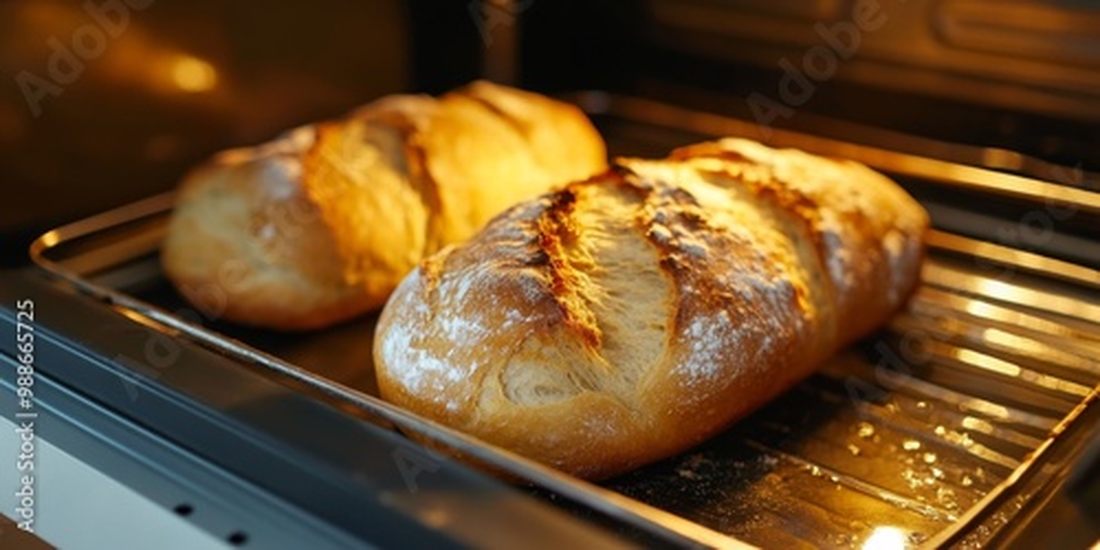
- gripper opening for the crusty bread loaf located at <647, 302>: 107 millimetres.
